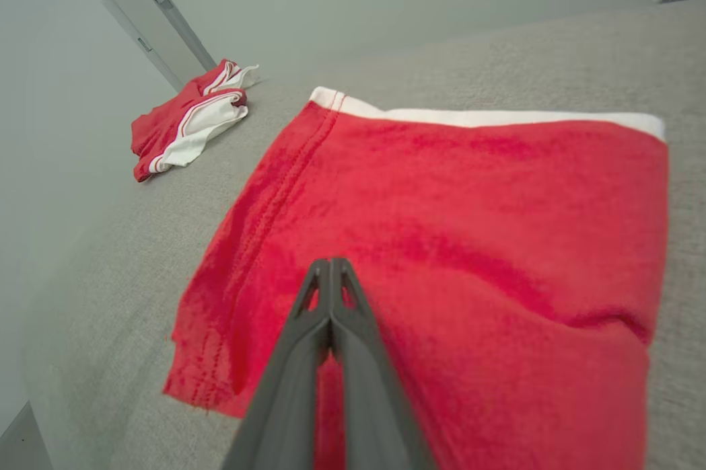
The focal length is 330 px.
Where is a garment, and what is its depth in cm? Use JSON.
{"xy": [172, 132], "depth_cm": 42.0}
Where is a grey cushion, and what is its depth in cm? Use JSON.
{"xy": [651, 59], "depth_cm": 17.4}
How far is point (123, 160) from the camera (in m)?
0.857
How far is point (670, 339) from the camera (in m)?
0.100
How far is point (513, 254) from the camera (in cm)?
10.8
